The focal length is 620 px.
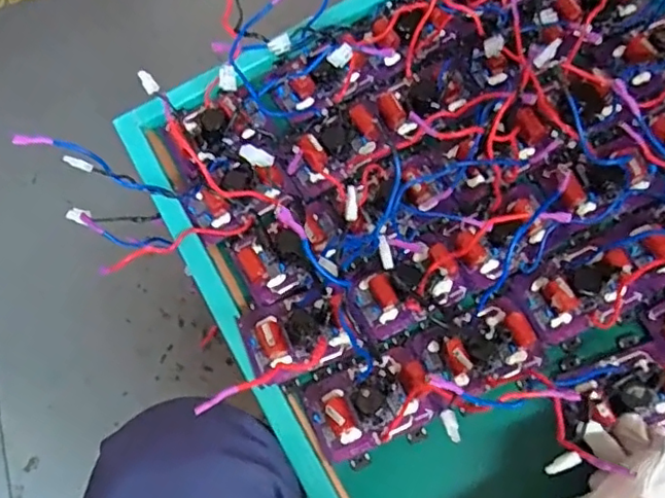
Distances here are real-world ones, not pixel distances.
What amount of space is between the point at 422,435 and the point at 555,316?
0.149 m

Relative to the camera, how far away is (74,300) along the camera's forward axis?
1.019m

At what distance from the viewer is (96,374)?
100.4 centimetres

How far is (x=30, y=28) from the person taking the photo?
3.961 ft

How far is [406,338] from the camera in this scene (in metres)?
0.523

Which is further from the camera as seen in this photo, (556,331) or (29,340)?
(29,340)

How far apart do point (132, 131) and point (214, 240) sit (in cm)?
14.5

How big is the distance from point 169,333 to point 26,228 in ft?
1.073

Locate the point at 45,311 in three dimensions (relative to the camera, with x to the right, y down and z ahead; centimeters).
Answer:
(-47.4, 10.3, 102.2)

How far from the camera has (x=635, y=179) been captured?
0.542m

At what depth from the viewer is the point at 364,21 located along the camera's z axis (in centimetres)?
62.4

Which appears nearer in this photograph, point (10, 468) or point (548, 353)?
point (548, 353)

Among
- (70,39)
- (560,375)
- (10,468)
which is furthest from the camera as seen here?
(70,39)

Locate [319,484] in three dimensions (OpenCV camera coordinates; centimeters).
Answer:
(-1.0, 18.7, 49.0)

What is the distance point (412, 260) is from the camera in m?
0.536

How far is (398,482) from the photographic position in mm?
495

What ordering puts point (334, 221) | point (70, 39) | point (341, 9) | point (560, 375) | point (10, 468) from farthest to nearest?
point (70, 39) → point (10, 468) → point (341, 9) → point (334, 221) → point (560, 375)

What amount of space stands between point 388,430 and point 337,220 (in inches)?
7.39

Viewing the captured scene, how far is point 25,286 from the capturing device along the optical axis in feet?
3.452

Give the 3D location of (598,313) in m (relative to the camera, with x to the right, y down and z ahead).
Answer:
(0.221, 0.053, 0.513)

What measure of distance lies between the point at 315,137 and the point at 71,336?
655 millimetres

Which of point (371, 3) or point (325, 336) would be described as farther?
point (371, 3)

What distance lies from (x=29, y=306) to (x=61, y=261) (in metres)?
0.090
